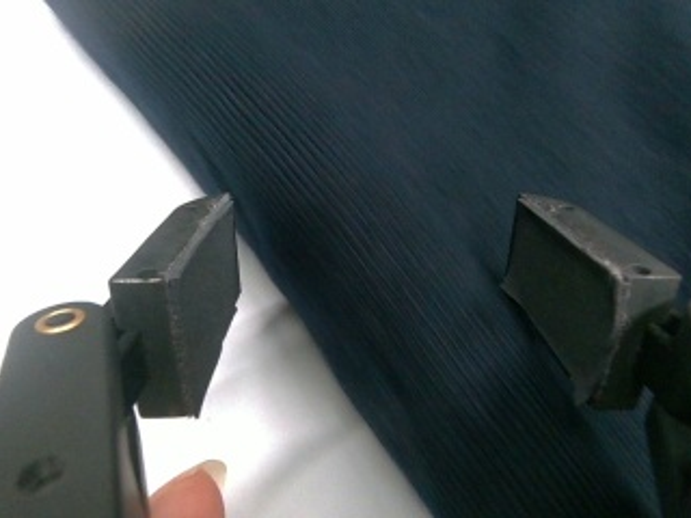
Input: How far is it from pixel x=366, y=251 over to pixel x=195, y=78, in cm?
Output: approx 7.8 cm
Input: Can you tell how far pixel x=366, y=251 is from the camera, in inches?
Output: Maybe 4.7 in.
